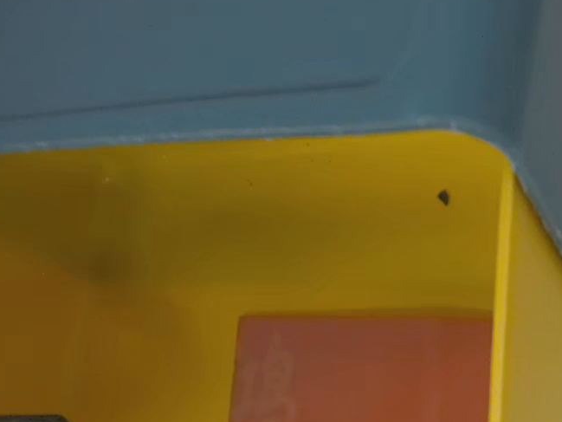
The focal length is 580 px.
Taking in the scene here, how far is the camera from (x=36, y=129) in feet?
0.449

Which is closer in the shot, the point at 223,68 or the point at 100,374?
the point at 223,68

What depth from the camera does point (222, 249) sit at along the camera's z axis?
7.82 inches

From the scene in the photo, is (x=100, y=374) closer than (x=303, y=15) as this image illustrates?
No

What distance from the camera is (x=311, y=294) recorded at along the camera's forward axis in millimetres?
172

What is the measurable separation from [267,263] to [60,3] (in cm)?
7.5

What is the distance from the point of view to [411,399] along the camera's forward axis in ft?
0.444

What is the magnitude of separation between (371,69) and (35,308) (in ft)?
0.513

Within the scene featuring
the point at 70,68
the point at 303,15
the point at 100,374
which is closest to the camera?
the point at 303,15

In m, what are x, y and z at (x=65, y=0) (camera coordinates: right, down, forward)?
(-0.042, -0.039, 0.152)

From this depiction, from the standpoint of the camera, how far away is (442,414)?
128mm

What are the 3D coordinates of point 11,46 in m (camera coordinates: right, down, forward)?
(-0.054, -0.030, 0.157)

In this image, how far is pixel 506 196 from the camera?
0.082 m

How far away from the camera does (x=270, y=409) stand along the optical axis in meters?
0.165

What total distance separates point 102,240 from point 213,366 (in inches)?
2.52

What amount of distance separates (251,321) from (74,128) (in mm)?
74

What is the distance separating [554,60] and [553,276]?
0.033 metres

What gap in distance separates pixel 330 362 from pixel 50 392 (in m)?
0.105

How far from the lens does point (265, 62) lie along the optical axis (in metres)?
0.108

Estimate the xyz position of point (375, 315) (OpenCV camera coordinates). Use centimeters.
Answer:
(2.5, 2.6, 15.3)

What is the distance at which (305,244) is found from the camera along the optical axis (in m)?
0.178

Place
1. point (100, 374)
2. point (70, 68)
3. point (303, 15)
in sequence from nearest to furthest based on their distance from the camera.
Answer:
1. point (303, 15)
2. point (70, 68)
3. point (100, 374)
